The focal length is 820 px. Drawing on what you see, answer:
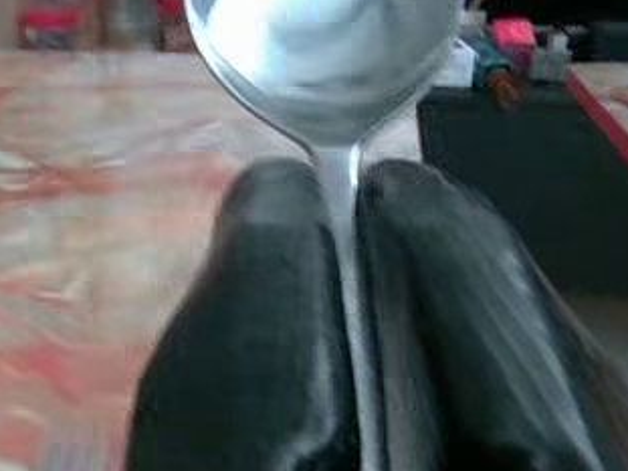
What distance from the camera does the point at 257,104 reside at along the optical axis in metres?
0.116

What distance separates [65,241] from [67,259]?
2.1cm

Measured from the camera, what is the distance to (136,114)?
0.656m

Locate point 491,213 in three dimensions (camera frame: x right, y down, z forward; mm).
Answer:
(18, -2, 85)

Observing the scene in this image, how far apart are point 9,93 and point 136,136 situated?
0.190 meters

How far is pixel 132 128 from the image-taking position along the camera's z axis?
2.040 feet

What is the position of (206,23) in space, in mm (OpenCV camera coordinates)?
(-15, -30, 116)

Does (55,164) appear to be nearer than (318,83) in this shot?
No

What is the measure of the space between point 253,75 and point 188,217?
0.356 metres

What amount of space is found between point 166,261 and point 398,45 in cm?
31.2

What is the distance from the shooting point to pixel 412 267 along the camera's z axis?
0.247ft

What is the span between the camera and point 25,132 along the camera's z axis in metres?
0.607

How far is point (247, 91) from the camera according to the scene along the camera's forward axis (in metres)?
0.116

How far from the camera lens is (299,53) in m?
0.115

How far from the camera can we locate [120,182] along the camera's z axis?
51.4 centimetres

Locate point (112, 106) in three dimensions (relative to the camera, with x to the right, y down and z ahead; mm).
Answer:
(-171, -109, 675)

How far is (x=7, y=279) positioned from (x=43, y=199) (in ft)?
0.356

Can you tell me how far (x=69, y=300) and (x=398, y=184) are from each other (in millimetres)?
306

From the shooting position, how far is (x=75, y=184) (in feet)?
1.670
